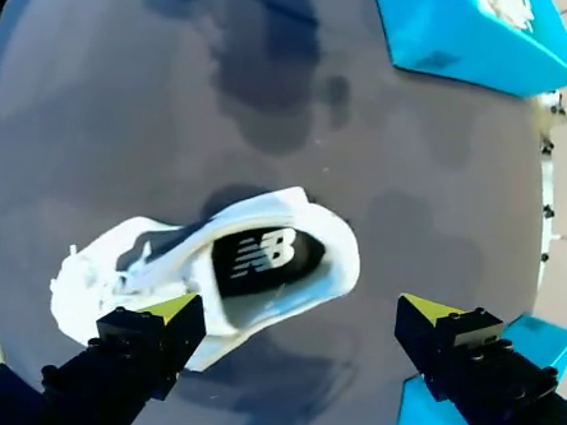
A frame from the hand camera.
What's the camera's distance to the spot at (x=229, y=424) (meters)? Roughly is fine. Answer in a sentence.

Seen from the camera, the spot at (x=229, y=424) lies at a depth of 0.26 meters.

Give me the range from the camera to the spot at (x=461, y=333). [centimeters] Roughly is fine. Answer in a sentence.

The spot at (x=461, y=333) has a depth from the camera of 6 centimeters.

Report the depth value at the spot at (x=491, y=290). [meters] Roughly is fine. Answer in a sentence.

In this image, the depth of the spot at (x=491, y=290) is roughly 0.31 meters.

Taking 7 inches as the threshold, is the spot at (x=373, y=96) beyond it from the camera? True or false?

true

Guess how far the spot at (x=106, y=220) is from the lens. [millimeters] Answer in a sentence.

Relative to the camera, the spot at (x=106, y=220) sits at a depth of 229 millimeters.

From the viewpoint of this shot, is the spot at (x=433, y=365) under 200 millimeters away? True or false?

true

